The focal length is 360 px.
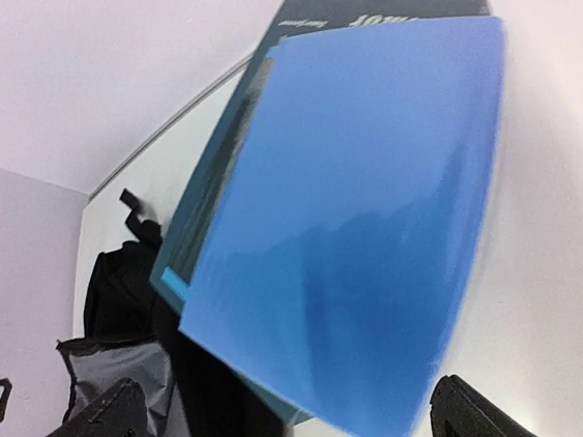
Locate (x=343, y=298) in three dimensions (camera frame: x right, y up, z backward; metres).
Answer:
(0.025, -0.038, -0.165)

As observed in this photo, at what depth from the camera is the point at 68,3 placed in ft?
1.147

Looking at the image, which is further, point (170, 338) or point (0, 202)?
point (0, 202)

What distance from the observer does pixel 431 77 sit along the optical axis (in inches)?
6.70

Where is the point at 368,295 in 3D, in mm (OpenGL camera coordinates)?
(35, -35, -158)

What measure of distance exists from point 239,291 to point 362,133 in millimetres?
113

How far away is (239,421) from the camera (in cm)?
27.2

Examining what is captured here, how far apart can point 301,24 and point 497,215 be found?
0.653 feet

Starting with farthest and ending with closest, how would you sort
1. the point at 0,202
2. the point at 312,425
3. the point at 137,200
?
the point at 0,202, the point at 137,200, the point at 312,425

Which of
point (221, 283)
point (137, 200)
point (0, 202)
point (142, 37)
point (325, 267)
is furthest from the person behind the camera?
point (0, 202)

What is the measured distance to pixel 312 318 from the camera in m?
0.172

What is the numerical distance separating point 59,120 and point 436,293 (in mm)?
697

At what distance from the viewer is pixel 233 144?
10.18 inches

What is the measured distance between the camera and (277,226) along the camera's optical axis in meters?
0.202

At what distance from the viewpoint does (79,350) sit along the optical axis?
0.331m

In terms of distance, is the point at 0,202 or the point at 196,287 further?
the point at 0,202

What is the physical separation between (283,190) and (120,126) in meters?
0.547

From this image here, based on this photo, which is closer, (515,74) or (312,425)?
(515,74)

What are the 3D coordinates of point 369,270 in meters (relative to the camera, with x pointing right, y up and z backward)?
(0.036, -0.024, -0.162)

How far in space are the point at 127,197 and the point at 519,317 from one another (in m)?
0.619

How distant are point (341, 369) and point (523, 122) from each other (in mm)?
203

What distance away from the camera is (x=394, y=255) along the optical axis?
0.515ft

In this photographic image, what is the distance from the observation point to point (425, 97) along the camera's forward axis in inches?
6.68
